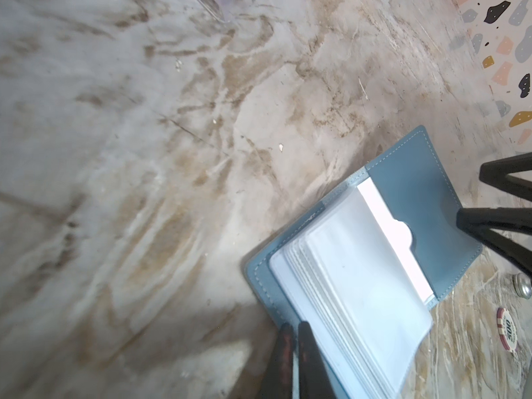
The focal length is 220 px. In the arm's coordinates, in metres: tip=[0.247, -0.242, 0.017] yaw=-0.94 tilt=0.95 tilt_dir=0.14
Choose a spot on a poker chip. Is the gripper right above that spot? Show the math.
Poker chip: pixel (506, 326)
Where the gripper would land: (282, 336)
Offset right in the picture ≈ 0.269 m
Offset up in the picture ≈ -0.015 m (as if seen from straight overhead; perspective puts the point's pixel above the landing spot)
Picture right, in the arm's axes = (cos(yaw), sin(yaw)) = (cos(-0.94), sin(-0.94)) = (0.590, -0.808)
Picture up, in the arm's axes = (-sin(yaw), cos(yaw)) = (0.808, 0.590)
Move = offset right · picture right + offset up · picture up = 0.269 · (0.590, -0.808) + (-0.015) · (0.808, 0.590) = (0.147, -0.226) m
Target = tip + move = (0.247, -0.242) + (0.147, -0.226) = (0.394, -0.468) m
Length of the move = √(0.147² + (-0.226)²) = 0.270 m
Lined up (within 0.02 m)? 0.270 ≥ 0.02, so no
